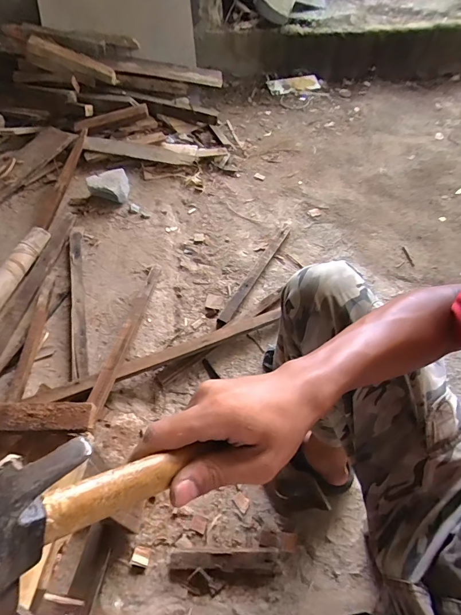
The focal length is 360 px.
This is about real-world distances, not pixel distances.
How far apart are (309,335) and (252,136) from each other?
137.0 centimetres

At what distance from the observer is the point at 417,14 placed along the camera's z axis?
2126mm

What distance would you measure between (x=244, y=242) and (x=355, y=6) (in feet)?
5.487

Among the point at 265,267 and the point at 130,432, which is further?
the point at 265,267

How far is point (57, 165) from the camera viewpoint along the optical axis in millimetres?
1330

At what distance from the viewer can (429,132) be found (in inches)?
65.76

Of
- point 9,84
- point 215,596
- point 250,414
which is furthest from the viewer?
point 9,84

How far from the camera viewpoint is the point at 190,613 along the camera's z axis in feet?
2.126

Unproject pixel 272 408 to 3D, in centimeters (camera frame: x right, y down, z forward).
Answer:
(2.8, 6.8, 24.6)

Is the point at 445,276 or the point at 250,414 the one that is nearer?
the point at 250,414

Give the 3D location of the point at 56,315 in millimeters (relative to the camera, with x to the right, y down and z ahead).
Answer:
(-469, 21, 983)

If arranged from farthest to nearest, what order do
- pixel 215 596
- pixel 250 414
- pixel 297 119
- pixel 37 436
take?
pixel 297 119 > pixel 215 596 > pixel 37 436 > pixel 250 414

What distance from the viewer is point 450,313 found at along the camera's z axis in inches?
14.26

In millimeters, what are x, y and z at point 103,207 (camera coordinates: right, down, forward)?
(-428, -335, 1231)

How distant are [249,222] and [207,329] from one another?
17.87 inches

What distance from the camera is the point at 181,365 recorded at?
0.922 m

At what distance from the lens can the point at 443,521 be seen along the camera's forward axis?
0.422 metres

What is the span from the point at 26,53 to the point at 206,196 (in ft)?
2.879

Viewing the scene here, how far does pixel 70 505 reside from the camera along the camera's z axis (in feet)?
0.568

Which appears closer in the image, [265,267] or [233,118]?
[265,267]

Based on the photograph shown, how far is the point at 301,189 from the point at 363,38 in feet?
3.476

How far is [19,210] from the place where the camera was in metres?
1.219

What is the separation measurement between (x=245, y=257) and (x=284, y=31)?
123.1cm
